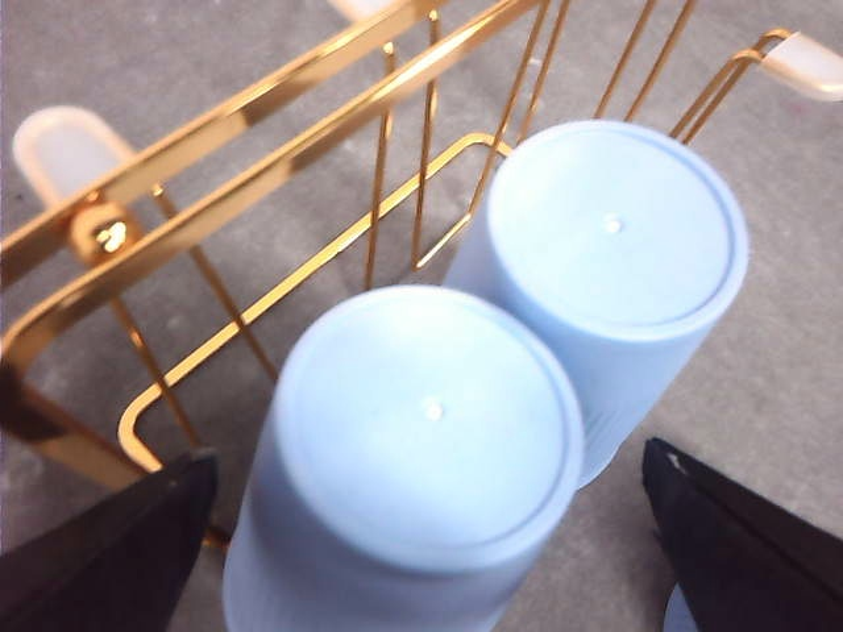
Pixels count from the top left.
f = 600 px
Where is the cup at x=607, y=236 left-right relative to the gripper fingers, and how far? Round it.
right by 0.04 m
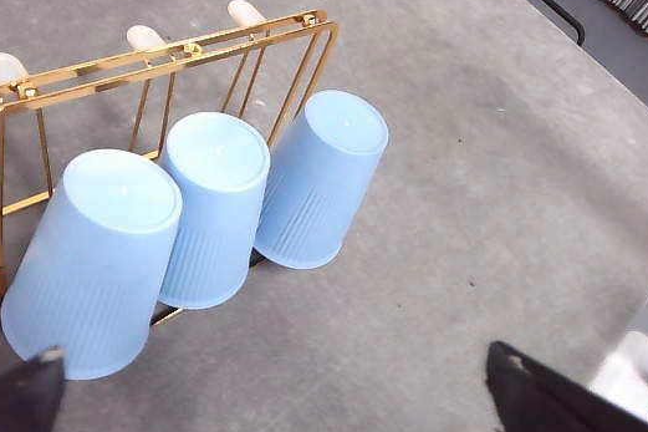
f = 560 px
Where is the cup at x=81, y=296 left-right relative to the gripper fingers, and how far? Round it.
left by 0.09 m
